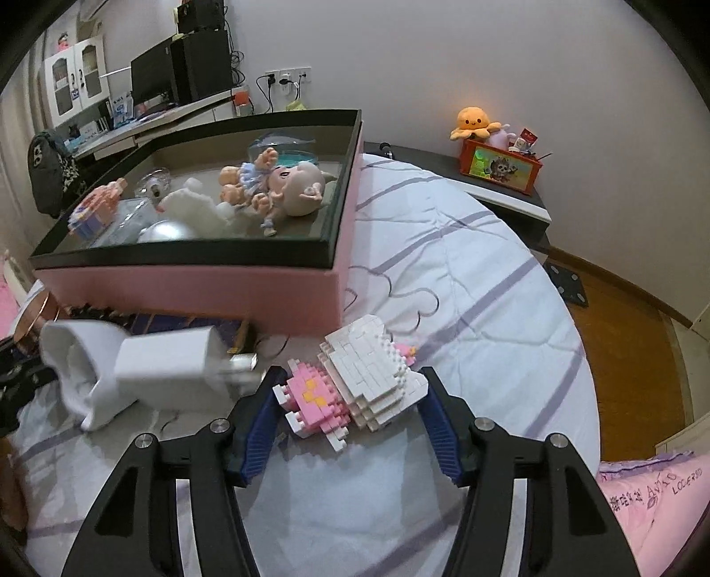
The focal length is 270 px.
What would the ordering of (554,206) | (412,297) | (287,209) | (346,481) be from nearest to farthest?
(346,481) < (412,297) < (287,209) < (554,206)

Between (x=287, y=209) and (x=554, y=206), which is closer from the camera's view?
(x=287, y=209)

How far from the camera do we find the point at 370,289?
0.496 ft

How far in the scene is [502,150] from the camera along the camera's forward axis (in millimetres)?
807

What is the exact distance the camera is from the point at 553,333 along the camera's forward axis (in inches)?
5.17

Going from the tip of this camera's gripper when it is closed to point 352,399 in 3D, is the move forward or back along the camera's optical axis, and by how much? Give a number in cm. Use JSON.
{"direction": "back", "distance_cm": 3.5}

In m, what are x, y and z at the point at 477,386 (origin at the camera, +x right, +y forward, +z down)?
(0.060, 0.115, 0.038)

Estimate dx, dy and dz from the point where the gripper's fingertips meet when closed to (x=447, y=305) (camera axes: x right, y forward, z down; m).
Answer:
(0.052, 0.015, -0.036)

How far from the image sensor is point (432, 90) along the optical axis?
875 millimetres

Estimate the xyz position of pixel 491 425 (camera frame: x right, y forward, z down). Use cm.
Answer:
(4.5, 7.2, 3.8)

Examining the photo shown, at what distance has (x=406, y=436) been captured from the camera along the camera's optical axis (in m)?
0.102

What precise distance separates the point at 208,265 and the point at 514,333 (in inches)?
6.08

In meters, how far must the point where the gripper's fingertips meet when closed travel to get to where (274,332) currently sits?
0.044

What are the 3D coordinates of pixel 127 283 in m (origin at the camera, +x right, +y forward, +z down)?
(-0.120, 0.111, -0.011)

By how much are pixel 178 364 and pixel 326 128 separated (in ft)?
0.868

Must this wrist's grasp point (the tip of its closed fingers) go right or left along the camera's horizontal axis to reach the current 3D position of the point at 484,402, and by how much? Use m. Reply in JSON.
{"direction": "right", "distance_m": 0.061}

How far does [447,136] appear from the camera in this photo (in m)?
1.025

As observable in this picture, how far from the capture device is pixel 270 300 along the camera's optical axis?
111 millimetres

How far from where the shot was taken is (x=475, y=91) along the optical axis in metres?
0.810

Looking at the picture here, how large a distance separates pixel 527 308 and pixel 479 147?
1.001m

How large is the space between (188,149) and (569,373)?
42.6cm

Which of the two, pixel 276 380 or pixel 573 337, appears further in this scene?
pixel 573 337

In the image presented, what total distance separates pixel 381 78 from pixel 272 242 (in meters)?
1.271

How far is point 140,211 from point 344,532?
0.253 m

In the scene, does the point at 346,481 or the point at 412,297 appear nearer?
the point at 346,481

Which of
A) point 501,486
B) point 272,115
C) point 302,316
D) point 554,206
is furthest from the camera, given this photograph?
point 554,206

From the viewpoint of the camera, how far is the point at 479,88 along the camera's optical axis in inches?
31.14
